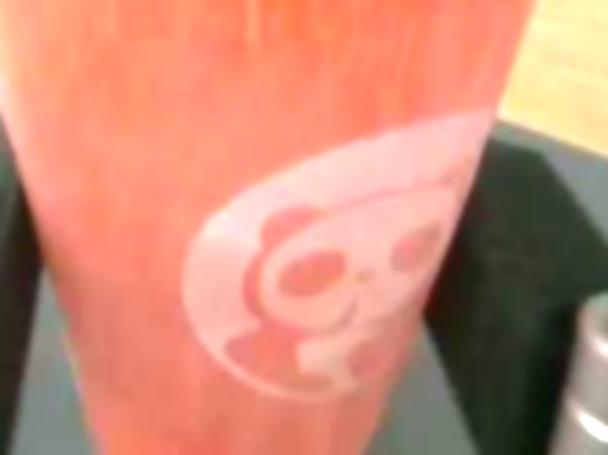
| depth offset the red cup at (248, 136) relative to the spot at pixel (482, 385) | -4.1 centimetres. |
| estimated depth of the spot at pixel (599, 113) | 27.5 centimetres. |
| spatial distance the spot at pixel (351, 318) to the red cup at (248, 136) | 3.0 centimetres. |
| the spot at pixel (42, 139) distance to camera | 7.5 centimetres. |
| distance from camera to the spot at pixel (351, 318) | 9.1 centimetres. |
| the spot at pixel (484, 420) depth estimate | 10.7 centimetres. |
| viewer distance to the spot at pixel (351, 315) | 9.1 centimetres. |
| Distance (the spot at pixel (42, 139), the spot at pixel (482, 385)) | 6.4 centimetres. |
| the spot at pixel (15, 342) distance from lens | 9.4 centimetres. |
